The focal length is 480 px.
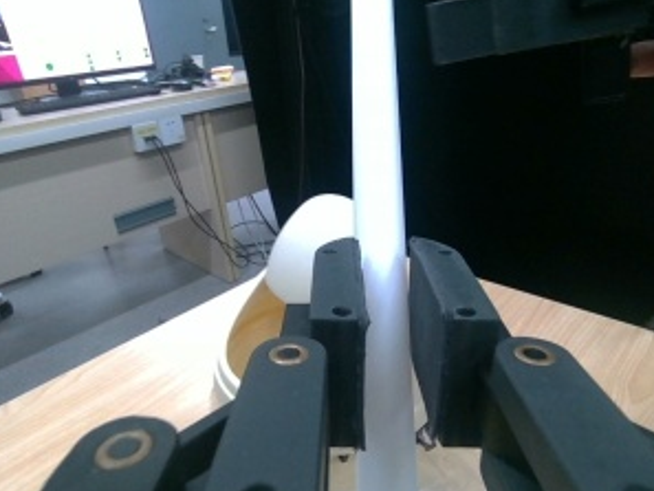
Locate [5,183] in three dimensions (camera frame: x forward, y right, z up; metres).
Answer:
(1.280, -0.855, 0.164)

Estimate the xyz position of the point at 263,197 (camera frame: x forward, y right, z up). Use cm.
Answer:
(196.6, -26.0, 19.7)

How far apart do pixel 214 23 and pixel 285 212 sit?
10.565 feet

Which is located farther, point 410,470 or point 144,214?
point 144,214

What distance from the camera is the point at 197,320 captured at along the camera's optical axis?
0.587 meters

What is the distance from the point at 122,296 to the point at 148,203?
48.6 cm

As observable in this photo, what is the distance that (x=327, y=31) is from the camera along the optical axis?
1.329 meters

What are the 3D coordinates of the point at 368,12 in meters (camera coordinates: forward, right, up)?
(0.130, 0.011, 0.063)

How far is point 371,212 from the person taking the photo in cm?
10.7

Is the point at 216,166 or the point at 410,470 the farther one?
the point at 216,166

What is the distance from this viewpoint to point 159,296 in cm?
183.2

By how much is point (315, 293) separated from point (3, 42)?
1.809 m

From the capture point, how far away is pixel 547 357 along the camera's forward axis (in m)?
0.071

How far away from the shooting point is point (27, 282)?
6.607 feet

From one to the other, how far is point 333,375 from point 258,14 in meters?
1.515

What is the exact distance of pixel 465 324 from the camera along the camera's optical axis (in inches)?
2.95

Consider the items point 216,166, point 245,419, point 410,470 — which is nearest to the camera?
point 245,419

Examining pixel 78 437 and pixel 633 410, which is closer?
pixel 633 410

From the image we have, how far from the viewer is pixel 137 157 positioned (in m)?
1.502

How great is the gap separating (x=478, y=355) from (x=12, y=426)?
51.4 centimetres

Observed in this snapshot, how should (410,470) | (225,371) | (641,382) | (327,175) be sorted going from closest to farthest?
(410,470), (225,371), (641,382), (327,175)

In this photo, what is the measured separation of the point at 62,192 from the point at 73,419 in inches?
43.86

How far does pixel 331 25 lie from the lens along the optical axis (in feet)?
4.313
